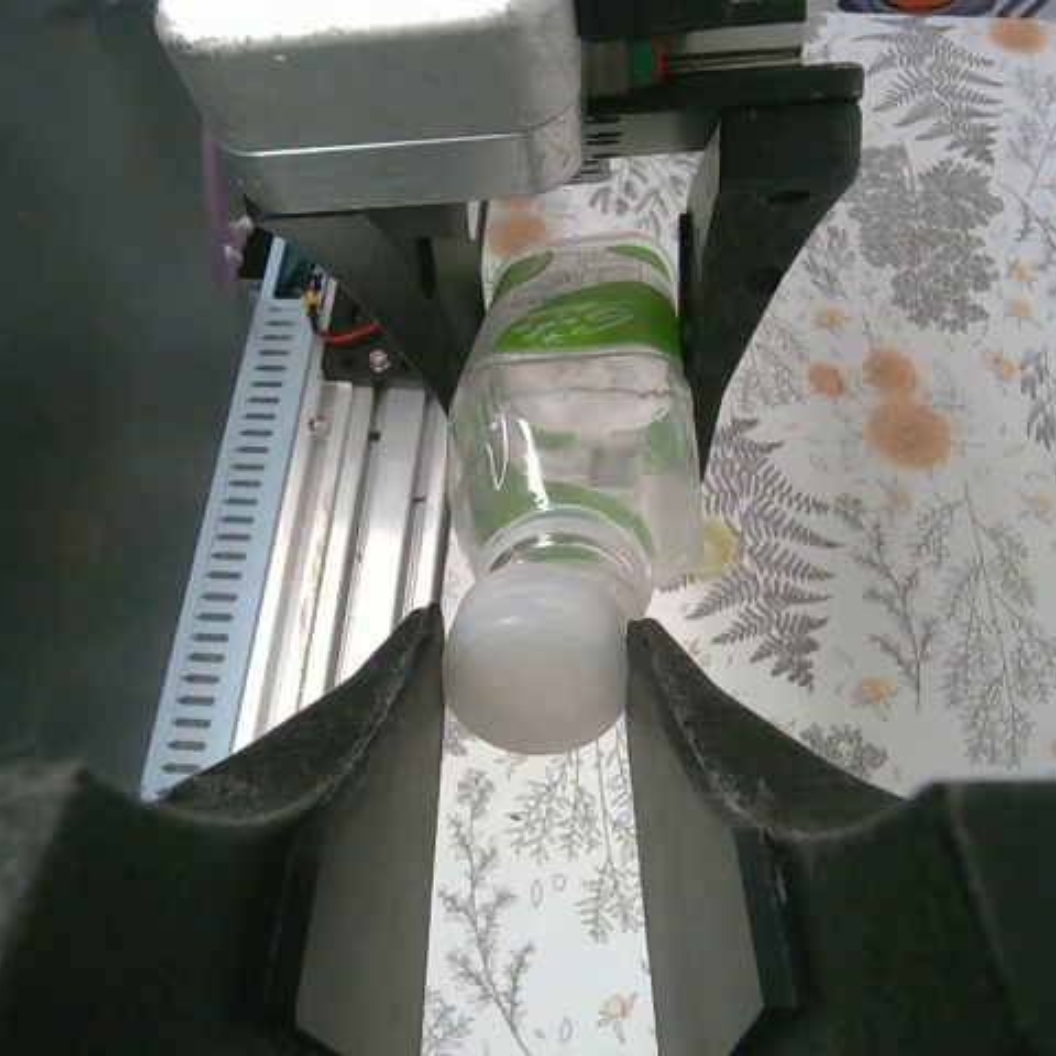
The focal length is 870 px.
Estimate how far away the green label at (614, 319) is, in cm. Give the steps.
Real size ≈ 3.5 cm
Edges: (526, 314), (676, 323)
Size in the image = √((676 − 526)² + (323 − 314)²) = 150 px
Distance = focal length × real size ÷ size in the image = 870 × 3.5 ÷ 150 = 20.3 cm
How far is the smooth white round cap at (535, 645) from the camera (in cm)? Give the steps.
Real size ≈ 3.2 cm
Edges: (535, 564), (535, 753)
Size in the image = 753 − 564 = 189 px
Distance = focal length × real size ÷ size in the image = 870 × 3.2 ÷ 189 = 14.7 cm
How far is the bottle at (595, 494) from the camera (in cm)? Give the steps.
Real size ≈ 5.3 cm
Edges: (452, 492), (701, 497)
Size in the image = √((701 − 452)² + (497 − 492)²) = 249 px
Distance = focal length × real size ÷ size in the image = 870 × 5.3 ÷ 249 = 18.5 cm
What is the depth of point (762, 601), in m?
0.45
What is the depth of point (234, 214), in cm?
56.2
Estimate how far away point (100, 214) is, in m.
0.56
